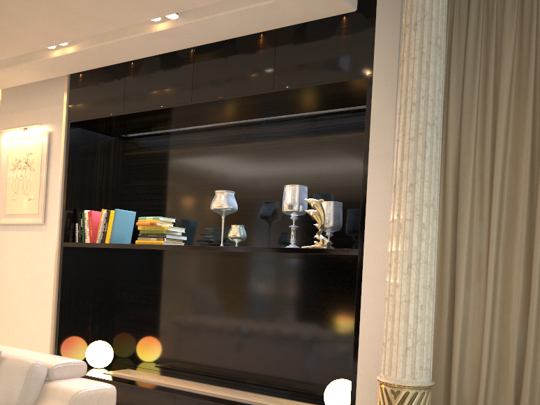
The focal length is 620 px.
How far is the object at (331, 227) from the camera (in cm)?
379.4
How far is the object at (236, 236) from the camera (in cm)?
406.9
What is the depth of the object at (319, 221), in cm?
356.9
